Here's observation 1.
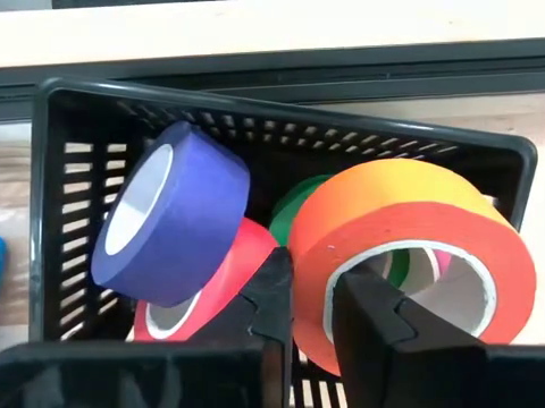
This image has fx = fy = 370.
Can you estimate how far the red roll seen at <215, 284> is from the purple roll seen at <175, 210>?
2.6 cm
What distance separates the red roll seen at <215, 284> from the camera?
11.2 cm
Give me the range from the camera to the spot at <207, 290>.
11.3 cm
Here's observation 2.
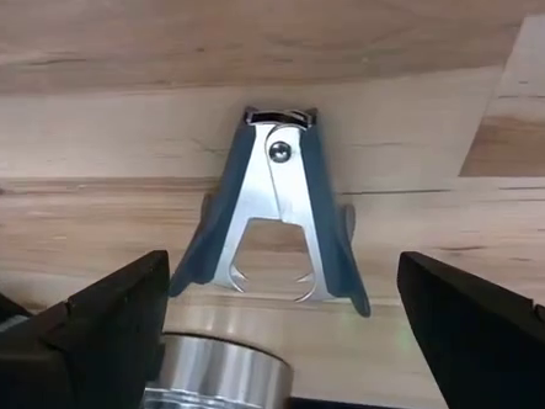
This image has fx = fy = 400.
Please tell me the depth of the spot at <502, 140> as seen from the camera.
9.8 cm
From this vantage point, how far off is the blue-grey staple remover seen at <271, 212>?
9.6 cm
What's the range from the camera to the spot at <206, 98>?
9.5 cm
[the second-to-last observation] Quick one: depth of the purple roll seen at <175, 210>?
10.6 cm
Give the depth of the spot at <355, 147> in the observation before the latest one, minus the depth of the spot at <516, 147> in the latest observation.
4.4 cm
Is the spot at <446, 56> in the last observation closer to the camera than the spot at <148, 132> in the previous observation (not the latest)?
yes
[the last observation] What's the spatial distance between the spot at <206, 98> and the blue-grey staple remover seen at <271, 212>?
3.1 cm
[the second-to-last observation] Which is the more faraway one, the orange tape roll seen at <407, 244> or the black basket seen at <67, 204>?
the black basket
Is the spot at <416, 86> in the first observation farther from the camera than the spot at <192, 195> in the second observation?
yes
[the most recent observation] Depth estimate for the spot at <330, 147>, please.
10.5 cm
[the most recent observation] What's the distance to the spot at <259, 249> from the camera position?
15.5 cm
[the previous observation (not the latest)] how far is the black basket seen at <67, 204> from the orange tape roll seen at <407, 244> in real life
11.3 cm
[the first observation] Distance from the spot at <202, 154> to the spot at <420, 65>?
9.7 cm
